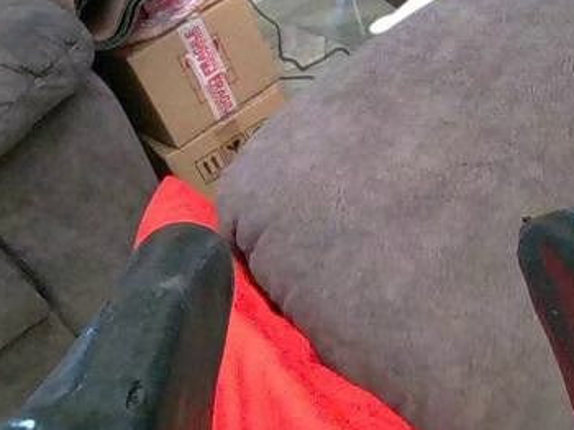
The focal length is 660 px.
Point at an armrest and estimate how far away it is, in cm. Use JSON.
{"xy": [59, 202], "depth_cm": 84.0}
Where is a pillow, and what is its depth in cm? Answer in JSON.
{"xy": [5, 54], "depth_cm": 74.2}
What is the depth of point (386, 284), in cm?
28.6
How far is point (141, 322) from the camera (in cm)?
7.0
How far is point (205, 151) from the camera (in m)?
1.088
